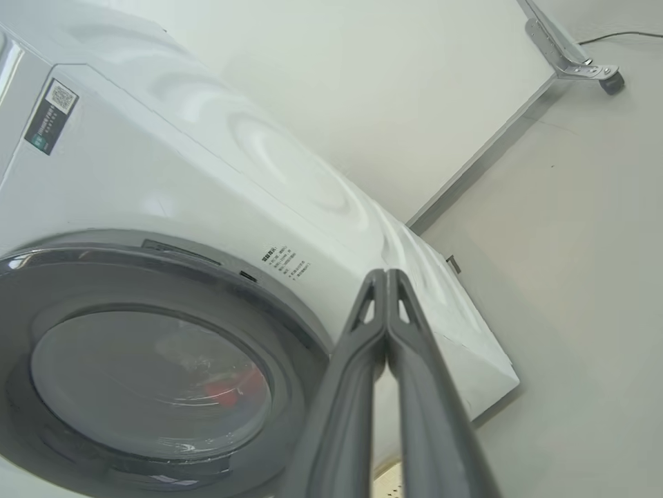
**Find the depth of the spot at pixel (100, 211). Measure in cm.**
Roughly 35.7 centimeters from the viewpoint.

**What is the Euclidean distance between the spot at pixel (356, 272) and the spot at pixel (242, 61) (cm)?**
Around 70.2 centimeters.

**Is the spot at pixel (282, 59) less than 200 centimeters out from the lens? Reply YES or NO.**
YES.

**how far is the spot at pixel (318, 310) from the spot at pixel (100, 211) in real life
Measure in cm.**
Straight line: 23.9 centimeters.

